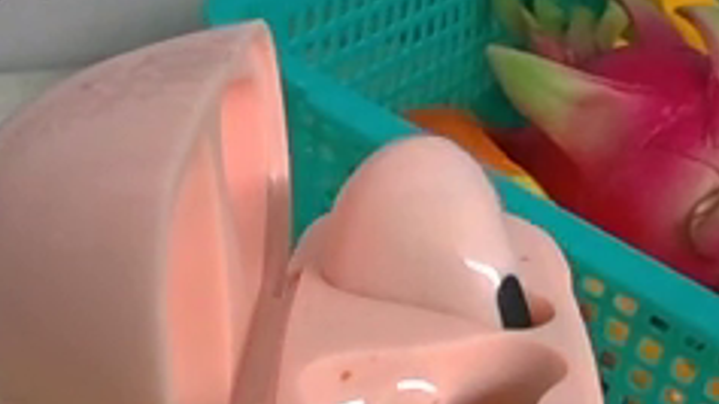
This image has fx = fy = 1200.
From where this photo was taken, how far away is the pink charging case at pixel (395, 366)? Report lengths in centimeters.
7.5 cm
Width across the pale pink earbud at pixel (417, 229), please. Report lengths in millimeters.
13 mm
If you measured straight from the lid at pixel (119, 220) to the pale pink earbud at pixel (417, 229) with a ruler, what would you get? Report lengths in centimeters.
2.8 cm
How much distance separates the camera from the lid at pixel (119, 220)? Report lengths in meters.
0.058 m
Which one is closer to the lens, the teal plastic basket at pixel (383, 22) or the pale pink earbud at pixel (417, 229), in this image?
the pale pink earbud
